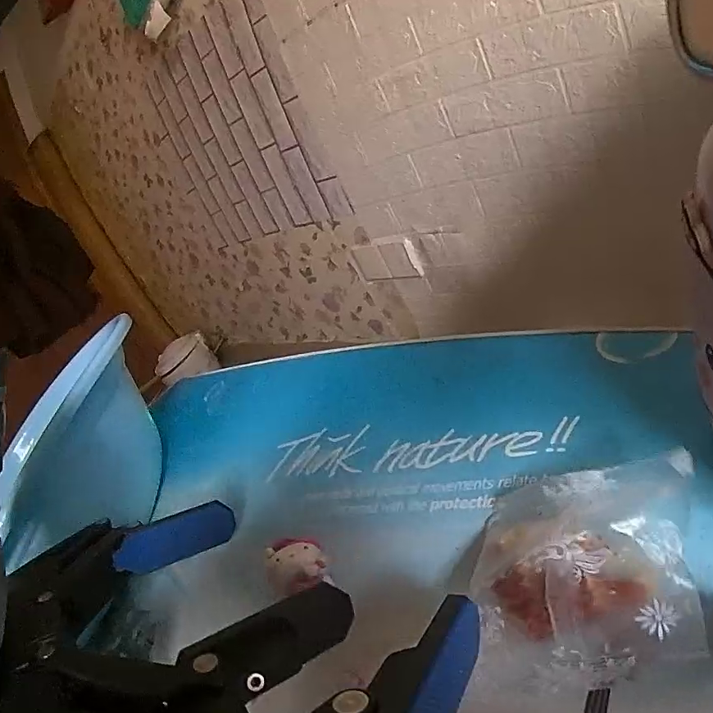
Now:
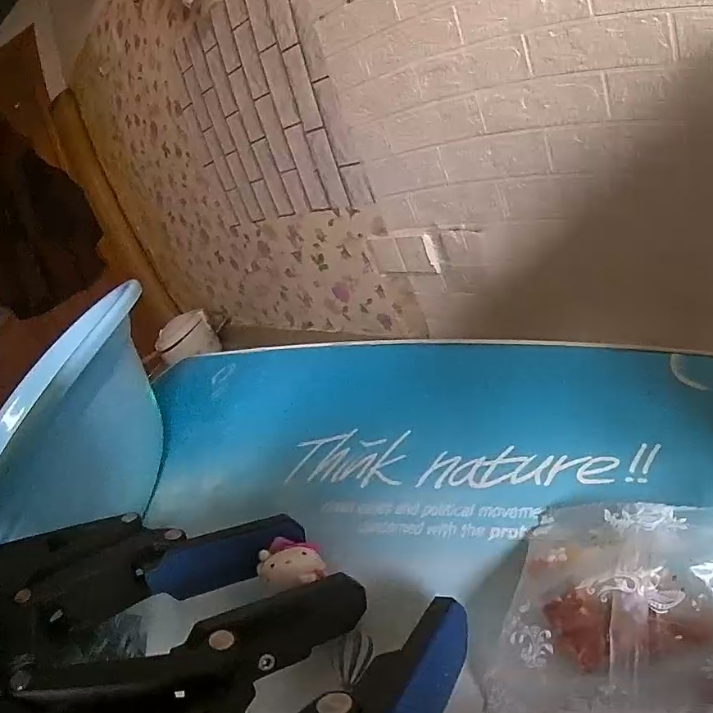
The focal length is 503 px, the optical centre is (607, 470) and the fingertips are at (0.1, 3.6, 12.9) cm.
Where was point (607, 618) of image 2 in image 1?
[543, 586]
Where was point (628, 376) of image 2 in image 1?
[556, 357]
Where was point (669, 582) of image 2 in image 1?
[595, 542]
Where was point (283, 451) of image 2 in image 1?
[266, 453]
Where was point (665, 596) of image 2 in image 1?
[594, 556]
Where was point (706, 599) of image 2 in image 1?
[632, 552]
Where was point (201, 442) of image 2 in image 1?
[197, 455]
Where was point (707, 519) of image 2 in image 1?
[632, 478]
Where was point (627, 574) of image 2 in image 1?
[555, 542]
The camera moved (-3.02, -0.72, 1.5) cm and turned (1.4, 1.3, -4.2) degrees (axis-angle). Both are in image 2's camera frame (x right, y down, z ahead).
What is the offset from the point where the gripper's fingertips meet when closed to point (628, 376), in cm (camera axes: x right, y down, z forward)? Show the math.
In image 1: (556, 357)
Lens distortion: small
Corrected for the turn = (556, 357) rotated by (-1.4, -1.3, 4.2) degrees = (553, 366)
Shift in x = 553 - 628 = -75 px
Pixels from centre = 553 - 607 = -54 px
Depth = (focal length * move right - pixels from centre * move ahead) / shift = (503 * (-3.02) - (-54) * 1.5) / (-75) = (-1519.06 - (-81)) / (-75) = -1438.06 / (-75) = 19.2 cm
Right of the camera = (x - centre x) * depth / focal length = (628 - 607) * 19.2 / 503 = 0.8 cm
Down from the camera = (y - centre y) * depth / focal length = (376 - 470) * 19.2 / 503 = -3.6 cm
Offset = (right, down, depth) - fingertips = (0.8, -3.6, 19.2) - (0.1, 3.6, 12.9) = (0.7, -7.2, 6.3) cm
Would closing now pinch that exact spot? no
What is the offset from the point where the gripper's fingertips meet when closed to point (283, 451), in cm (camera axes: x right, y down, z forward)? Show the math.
In image 1: (266, 453)
Lens distortion: too large to triangulate
Depth by eye ≈ 19.1 cm
Right of the camera ≈ -14.5 cm
Down from the camera ≈ -0.9 cm
Offset = (right, down, depth) - fingertips = (-14.5, -0.9, 19.1) - (0.1, 3.6, 12.9) = (-14.6, -4.5, 6.2) cm
Would closing now pinch that exact spot? no
